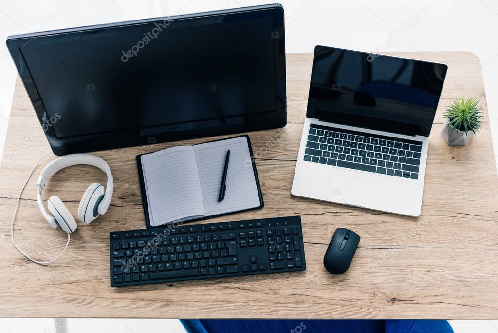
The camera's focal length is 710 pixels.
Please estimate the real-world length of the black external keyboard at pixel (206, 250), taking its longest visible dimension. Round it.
0.4 m end to end.
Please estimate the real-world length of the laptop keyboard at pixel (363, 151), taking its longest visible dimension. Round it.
0.3 m end to end.
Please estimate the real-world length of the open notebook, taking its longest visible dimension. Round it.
0.3 m end to end.
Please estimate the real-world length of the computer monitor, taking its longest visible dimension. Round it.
0.6 m end to end.
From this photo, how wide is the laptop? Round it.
That'd be about 0.3 m.
